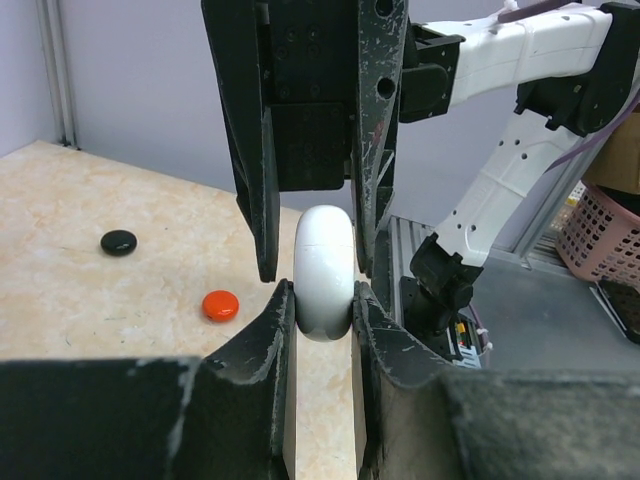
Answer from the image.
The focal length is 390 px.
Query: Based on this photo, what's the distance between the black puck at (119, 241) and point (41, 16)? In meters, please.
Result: approximately 0.472 m
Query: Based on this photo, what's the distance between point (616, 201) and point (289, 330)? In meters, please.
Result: approximately 0.918 m
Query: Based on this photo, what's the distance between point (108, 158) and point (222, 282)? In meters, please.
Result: approximately 0.499 m
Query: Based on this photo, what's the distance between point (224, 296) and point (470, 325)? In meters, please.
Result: approximately 0.388 m
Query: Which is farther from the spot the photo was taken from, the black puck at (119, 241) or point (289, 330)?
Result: the black puck at (119, 241)
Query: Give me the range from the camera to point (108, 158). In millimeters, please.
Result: approximately 868 mm
